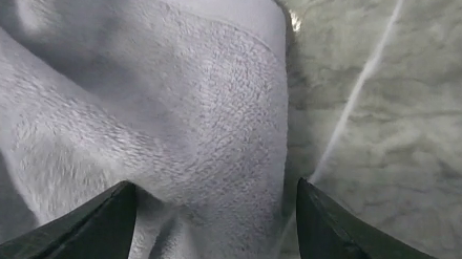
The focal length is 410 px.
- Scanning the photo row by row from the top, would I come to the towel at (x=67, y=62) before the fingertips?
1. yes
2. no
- 1
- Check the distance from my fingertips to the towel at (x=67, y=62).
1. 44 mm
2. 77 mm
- 2
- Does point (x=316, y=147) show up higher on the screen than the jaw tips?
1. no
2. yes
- 2
